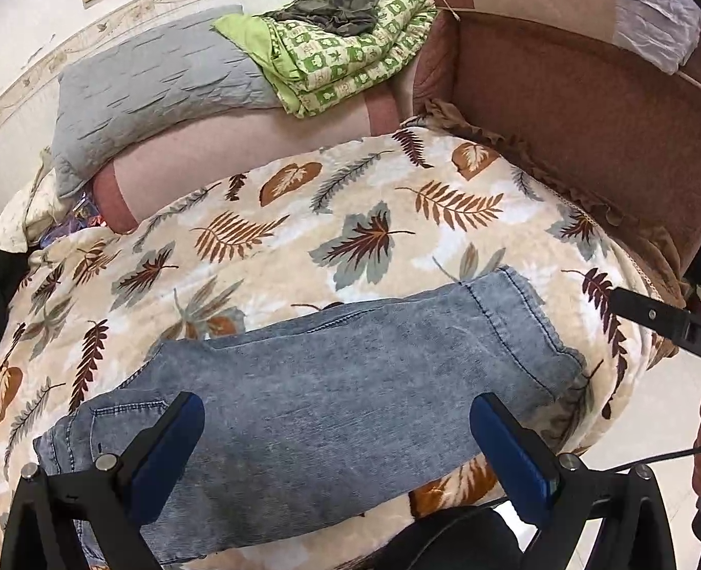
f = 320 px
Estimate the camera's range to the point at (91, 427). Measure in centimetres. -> 23.3
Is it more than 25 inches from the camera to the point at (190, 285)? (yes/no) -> no
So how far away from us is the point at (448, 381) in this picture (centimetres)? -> 28.3
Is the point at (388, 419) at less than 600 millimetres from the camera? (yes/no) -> yes
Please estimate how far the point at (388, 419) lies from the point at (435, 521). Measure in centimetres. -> 10.7
